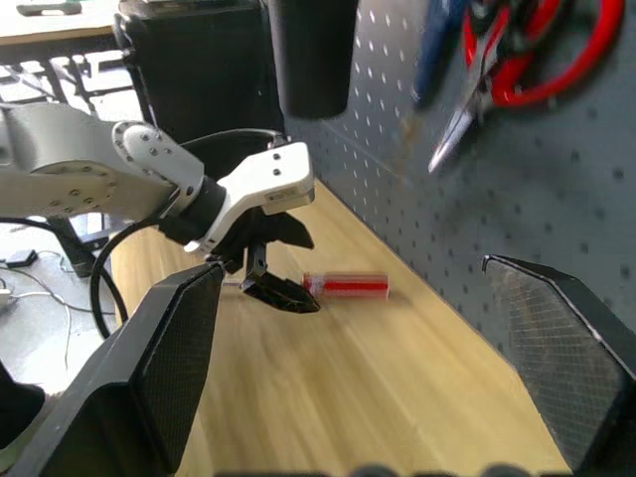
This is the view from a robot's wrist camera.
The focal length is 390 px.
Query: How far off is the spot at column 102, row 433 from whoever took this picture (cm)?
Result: 6.0 centimetres
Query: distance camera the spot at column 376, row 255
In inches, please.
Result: 17.2 inches
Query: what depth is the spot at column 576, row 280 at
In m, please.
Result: 0.078 metres
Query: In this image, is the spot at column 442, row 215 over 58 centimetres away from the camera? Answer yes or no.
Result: no
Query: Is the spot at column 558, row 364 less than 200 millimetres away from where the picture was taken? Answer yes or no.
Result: yes
